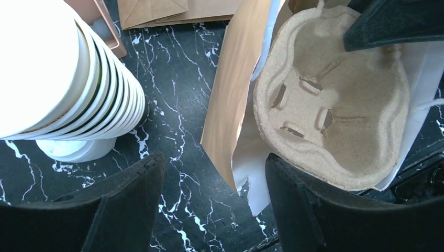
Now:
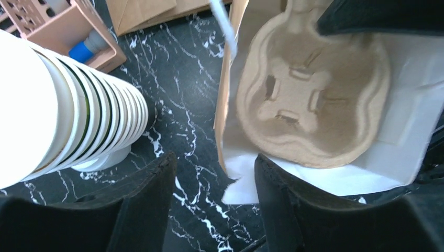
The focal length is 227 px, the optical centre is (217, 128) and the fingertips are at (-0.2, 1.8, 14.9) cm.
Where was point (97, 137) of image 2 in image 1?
[96, 115]
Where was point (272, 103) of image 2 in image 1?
[278, 112]
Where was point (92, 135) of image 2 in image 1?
[93, 112]
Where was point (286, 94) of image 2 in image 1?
[294, 106]
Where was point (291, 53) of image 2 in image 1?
[307, 61]
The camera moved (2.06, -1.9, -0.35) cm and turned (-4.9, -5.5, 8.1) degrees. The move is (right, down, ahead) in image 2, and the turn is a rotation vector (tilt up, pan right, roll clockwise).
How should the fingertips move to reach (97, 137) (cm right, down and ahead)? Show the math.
Same point in image 1: (96, 115)
Lens distortion: small
With the camera's turn undone = (96, 115) rotated by (4.9, 5.5, -8.1) degrees = (120, 112)
Shift in y = 112 - 137 = -25 px
Pixels from centre = 112 - 128 = -16 px
Depth = (focal length * move down - pixels from centre * move ahead) / shift = (227 * (-1.9) - (-16) * (-0.35)) / (-25) = (-431.3 - 5.6) / (-25) = -436.9 / (-25) = 17.5 cm
Right of the camera = (x - centre x) * depth / focal length = (97 - 217) * 17.5 / 227 = -9.3 cm
Down from the camera = (y - centre y) * depth / focal length = (137 - 128) * 17.5 / 227 = 0.7 cm
From the fingertips = (right, down, depth) - fingertips = (-9.3, 0.7, 17.5) - (-0.2, 1.8, 14.9) = (-9.1, -1.1, 2.6) cm
Between the fingers? no
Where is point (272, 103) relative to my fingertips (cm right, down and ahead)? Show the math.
Same point in image 1: (278, 112)
Lens distortion: small
With the camera's turn undone = (278, 112) rotated by (4.9, 5.5, -8.1) degrees = (298, 81)
Shift in x = 298 - 272 = 26 px
Pixels from centre = 298 - 217 = 81 px
Depth = (focal length * move right - pixels from centre * move ahead) / shift = (227 * 2.06 - 81 * (-0.35)) / 26 = (467.62 - (-28.35)) / 26 = 495.97 / 26 = 19.1 cm
Right of the camera = (x - centre x) * depth / focal length = (272 - 217) * 19.1 / 227 = 4.6 cm
Down from the camera = (y - centre y) * depth / focal length = (103 - 128) * 19.1 / 227 = -2.1 cm
From the fingertips = (right, down, depth) - fingertips = (4.6, -2.1, 19.1) - (-0.2, 1.8, 14.9) = (4.8, -3.9, 4.2) cm
Between the fingers? no
